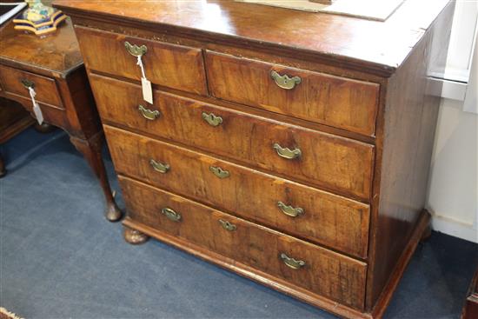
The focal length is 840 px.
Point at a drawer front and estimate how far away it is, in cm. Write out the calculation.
Location: (242, 138)
Opposite edges: (96, 94), (369, 175)
Span in pixels = sqrt((369 - 96)^2 + (175 - 94)^2) = 285 px
True span ≈ 84.5 cm
Distance from the camera = focal length * true span / span in pixels = 840 * 84.5 / 285 = 249.1 cm
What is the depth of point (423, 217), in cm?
299.3
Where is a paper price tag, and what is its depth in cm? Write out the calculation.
Location: (145, 83)
Opposite edges: (139, 56), (151, 103)
Span in pixels = sqrt((151 - 139)^2 + (103 - 56)^2) = 49 px
True span ≈ 15.2 cm
Distance from the camera = focal length * true span / span in pixels = 840 * 15.2 / 49 = 260.6 cm
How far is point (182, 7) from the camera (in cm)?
249.2
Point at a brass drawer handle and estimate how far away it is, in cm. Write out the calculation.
Location: (285, 80)
Opposite edges: (270, 76), (299, 83)
Span in pixels = sqrt((299 - 270)^2 + (83 - 76)^2) = 30 px
True span ≈ 8.1 cm
Distance from the camera = focal length * true span / span in pixels = 840 * 8.1 / 30 = 226.8 cm
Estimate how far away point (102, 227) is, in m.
3.278
